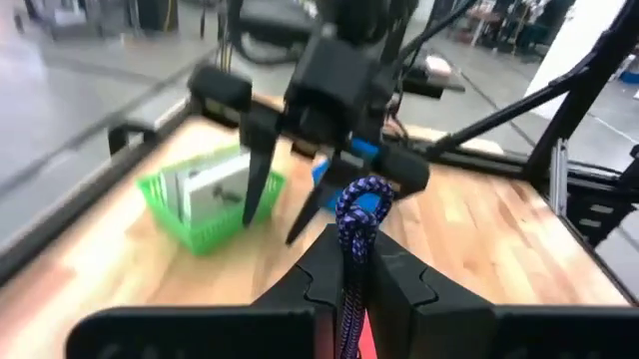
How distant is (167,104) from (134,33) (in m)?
1.90

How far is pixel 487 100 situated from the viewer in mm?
3564

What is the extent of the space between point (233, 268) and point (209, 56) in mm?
3733

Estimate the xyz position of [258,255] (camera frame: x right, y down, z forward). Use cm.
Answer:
(-7.7, 8.8, 39.0)

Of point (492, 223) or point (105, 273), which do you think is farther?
point (492, 223)

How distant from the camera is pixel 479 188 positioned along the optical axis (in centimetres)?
62.1

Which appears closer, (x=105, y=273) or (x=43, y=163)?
(x=105, y=273)

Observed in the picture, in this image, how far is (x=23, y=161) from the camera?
1736mm

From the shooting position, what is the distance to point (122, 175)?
18.16 inches

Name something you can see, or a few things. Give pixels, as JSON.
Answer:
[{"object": "purple braided cord", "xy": [356, 213]}]

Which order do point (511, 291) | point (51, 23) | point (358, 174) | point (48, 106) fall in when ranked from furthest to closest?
point (51, 23) → point (48, 106) → point (511, 291) → point (358, 174)

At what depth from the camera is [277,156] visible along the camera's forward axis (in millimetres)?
586

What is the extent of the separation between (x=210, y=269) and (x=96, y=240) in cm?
13.6

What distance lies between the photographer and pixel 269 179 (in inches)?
17.63

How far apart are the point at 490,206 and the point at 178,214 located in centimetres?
50.8

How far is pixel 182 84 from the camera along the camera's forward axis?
2878mm

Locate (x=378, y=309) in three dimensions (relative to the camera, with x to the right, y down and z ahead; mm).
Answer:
(14, 31, 77)

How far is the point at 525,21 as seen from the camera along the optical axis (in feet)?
14.56
